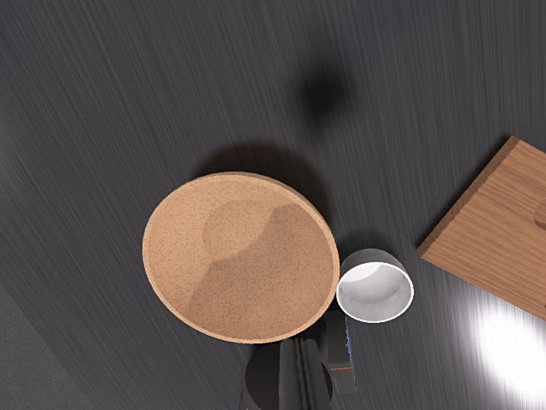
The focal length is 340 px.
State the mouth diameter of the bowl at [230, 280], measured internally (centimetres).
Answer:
11.9
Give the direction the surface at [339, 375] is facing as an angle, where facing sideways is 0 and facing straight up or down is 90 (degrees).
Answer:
90
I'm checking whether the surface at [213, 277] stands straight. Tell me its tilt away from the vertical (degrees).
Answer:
58
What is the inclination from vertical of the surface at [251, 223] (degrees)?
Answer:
90
